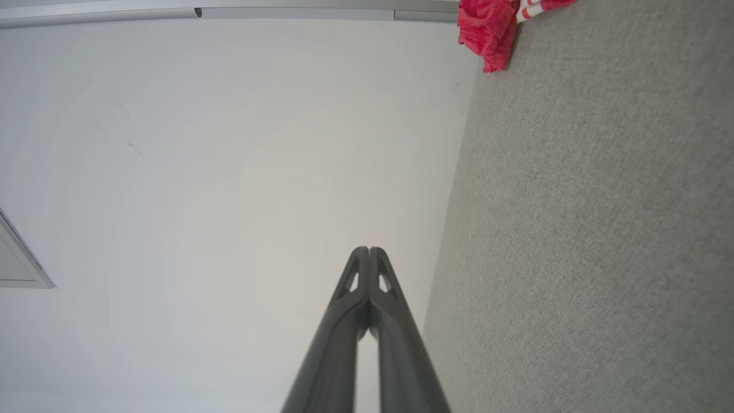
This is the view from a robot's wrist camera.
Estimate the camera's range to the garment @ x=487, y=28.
21.9 cm

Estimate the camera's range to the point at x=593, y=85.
15.0 cm

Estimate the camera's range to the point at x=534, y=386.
19.3 cm

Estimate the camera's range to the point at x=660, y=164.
11.6 cm

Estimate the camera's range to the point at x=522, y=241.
21.0 cm

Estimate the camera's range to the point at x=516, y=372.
21.2 cm

